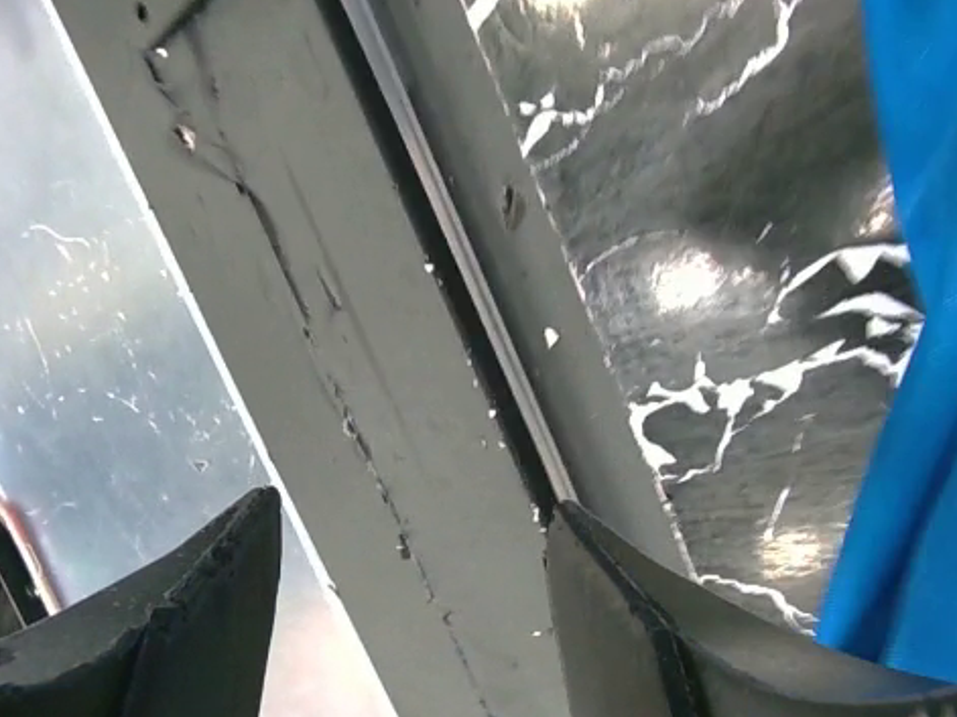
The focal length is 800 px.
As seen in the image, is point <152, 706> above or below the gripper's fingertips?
below

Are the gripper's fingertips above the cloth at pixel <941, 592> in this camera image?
yes

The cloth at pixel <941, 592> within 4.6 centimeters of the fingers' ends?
no

